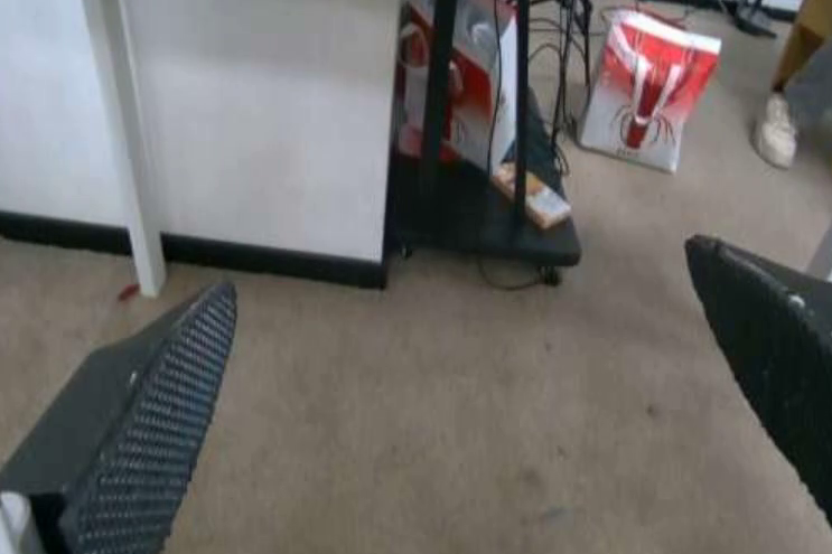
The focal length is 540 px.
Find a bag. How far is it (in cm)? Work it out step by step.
Location: (656, 66)
Edges: (595, 73), (692, 107)
Span in pixels = sqrt((692 - 595)^2 + (107 - 73)^2) = 103 px
True span: about 26.6 cm
Distance from the camera = focal length * true span / span in pixels = 540 * 26.6 / 103 = 139.5 cm
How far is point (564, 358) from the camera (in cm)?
103.4
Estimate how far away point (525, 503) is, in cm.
82.2
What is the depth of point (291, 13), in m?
0.860
